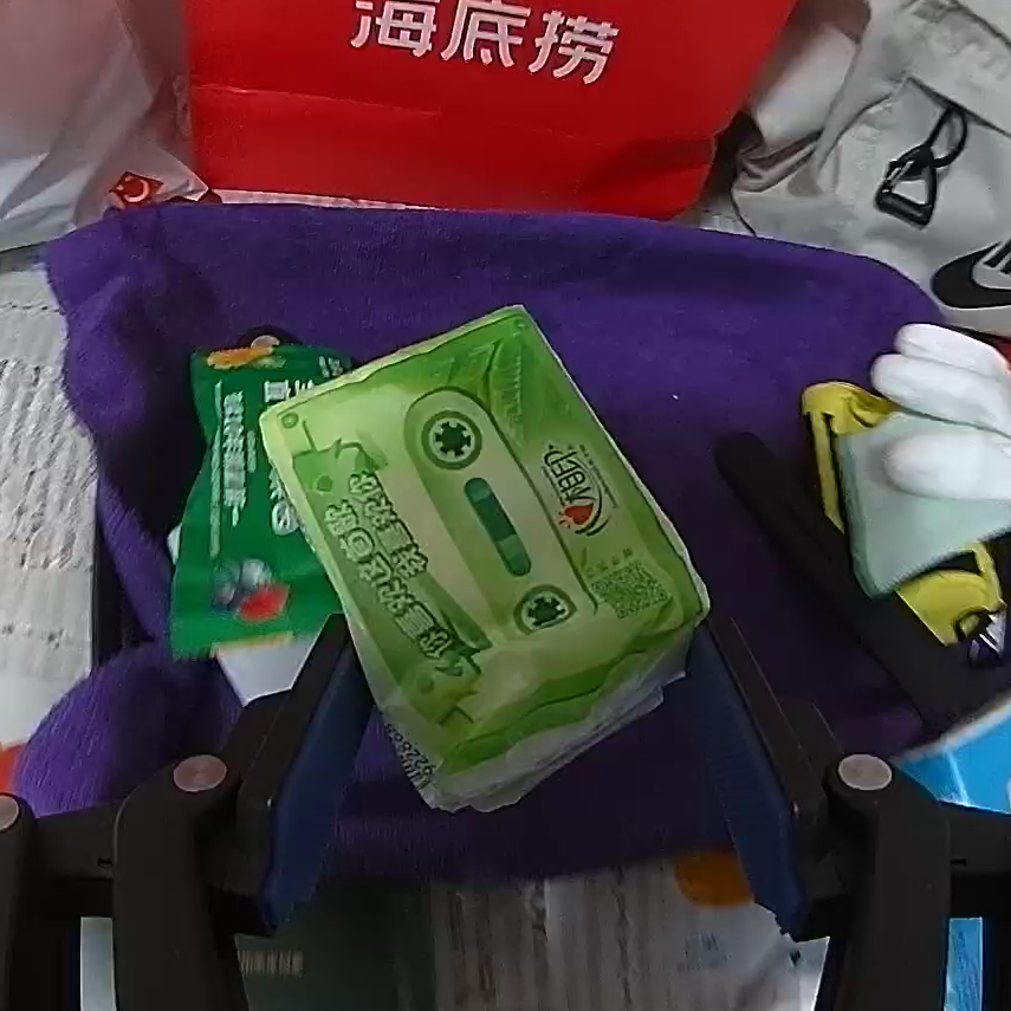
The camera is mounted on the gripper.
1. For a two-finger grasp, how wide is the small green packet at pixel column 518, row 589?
2.0 inches
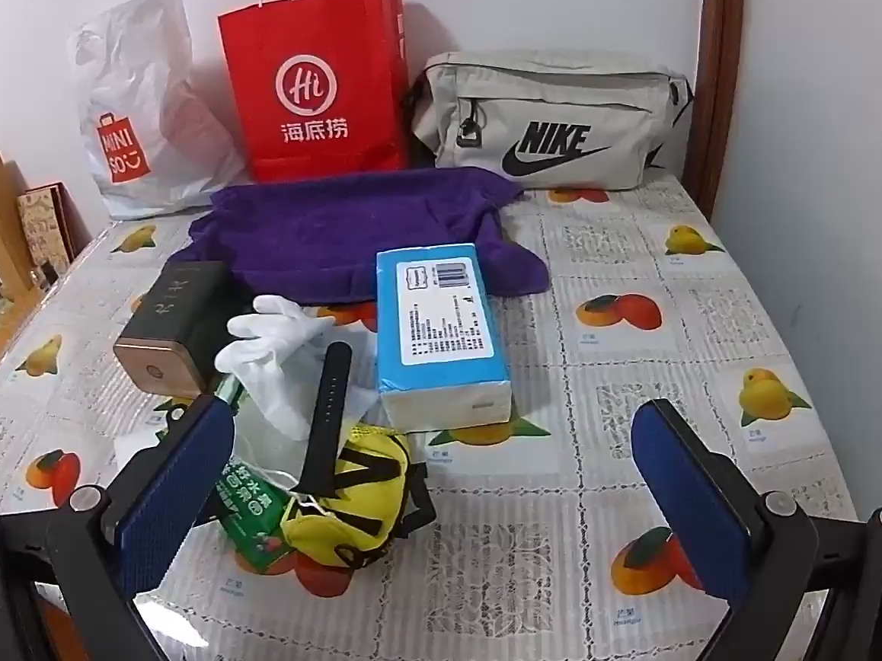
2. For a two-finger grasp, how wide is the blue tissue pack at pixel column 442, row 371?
3.4 inches
